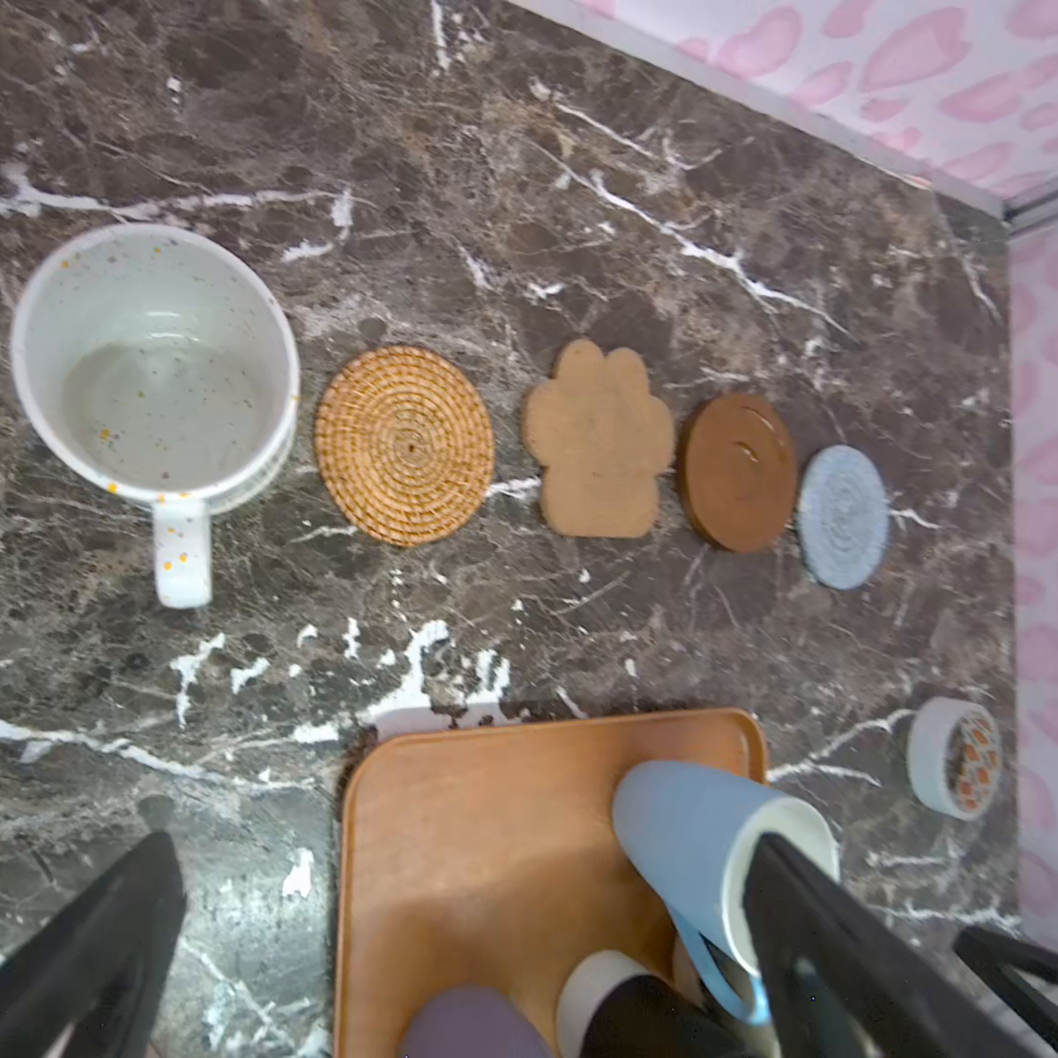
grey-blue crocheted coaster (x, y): (840, 517)
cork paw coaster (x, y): (600, 439)
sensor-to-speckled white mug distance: 28 cm
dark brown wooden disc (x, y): (737, 473)
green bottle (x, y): not in the image
